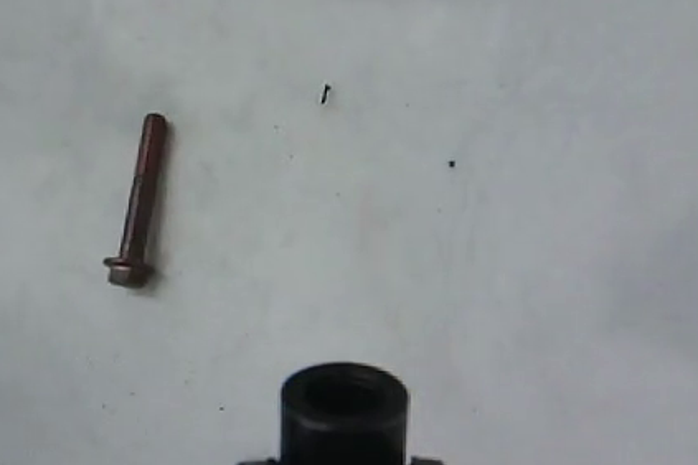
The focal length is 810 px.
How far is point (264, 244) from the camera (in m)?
0.323
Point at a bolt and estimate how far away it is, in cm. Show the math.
Pixel: (137, 200)
Edges: (128, 287), (145, 115)
Span in the image = sqrt((145 - 128)**2 + (287 - 115)**2) = 173 px
True span ~ 7.3 cm
Distance from the camera = focal length * true span / span in the image = 810 * 7.3 / 173 = 34.2 cm
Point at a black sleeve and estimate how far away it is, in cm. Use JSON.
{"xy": [344, 424], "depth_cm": 10.4}
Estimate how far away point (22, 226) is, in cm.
35.3
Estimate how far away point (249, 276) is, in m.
0.323
